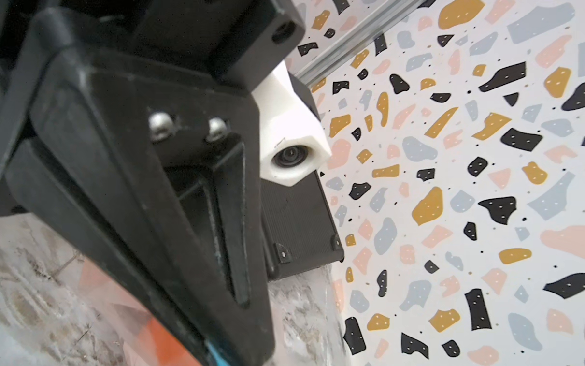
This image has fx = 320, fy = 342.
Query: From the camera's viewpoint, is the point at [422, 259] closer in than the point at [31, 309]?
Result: No.
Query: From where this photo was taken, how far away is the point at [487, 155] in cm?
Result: Around 55.8 cm.
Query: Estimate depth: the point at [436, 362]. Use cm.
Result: Around 50.7 cm.
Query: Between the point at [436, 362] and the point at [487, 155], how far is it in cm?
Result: Around 30.2 cm.
